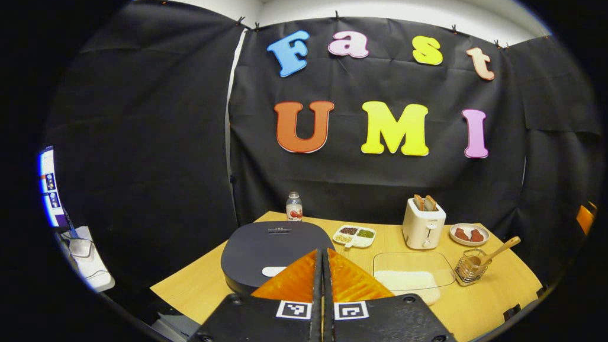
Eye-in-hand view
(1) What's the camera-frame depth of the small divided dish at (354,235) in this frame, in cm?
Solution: 67.3cm
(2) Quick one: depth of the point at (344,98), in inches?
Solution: 32.5in
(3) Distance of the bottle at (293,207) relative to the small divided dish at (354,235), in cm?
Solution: 26.5cm
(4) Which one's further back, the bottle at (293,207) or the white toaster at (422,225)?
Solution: The bottle
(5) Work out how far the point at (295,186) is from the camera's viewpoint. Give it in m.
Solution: 0.934m
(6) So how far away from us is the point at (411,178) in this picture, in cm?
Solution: 78.3cm
